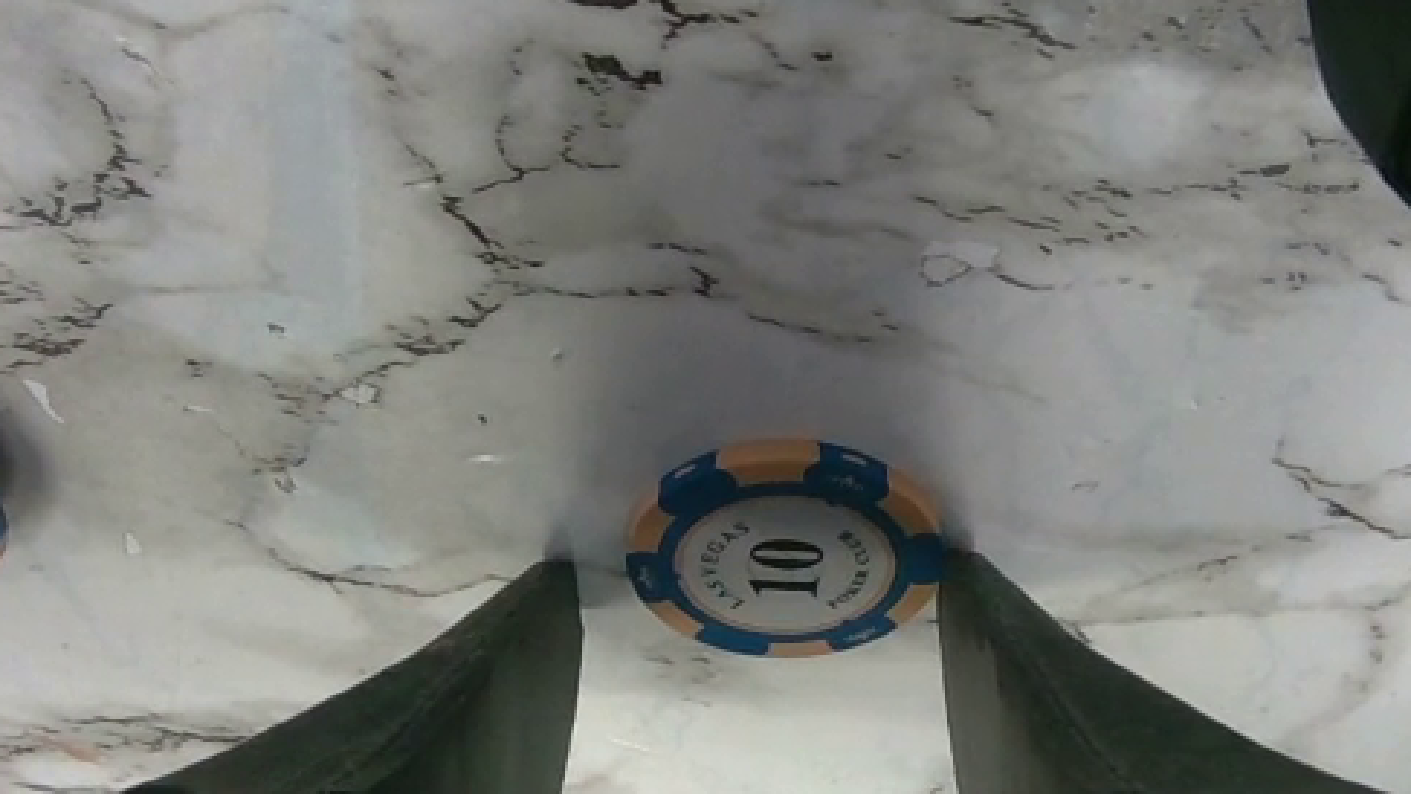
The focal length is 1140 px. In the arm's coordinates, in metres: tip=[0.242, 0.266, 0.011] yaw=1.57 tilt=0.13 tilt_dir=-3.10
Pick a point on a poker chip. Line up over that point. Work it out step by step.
Poker chip: at (769, 546)
Spot straight below the gripper: (758, 579)
Error right in the picture ~ 0.001 m
Error up in the picture ~ 0.007 m
Picture right, in the arm's axes = (cos(yaw), sin(yaw)) = (cos(1.57), sin(1.57)) = (0.001, 1.000)
Picture up, in the arm's axes = (-sin(yaw), cos(yaw)) = (-1.000, 0.001)
Move = error right * picture right + error up * picture up = 0.001 * (0.001, 1.000) + 0.007 * (-1.000, 0.001) = (-0.007, 0.001) m
Target = tip + move = (0.242, 0.266) + (-0.007, 0.001) = (0.235, 0.267) m
Distance to move = sqrt((-0.007)**2 + 0.001**2) = 0.007 m
Already lined up (within 0.02 m)? 0.007 < 0.02, so yes
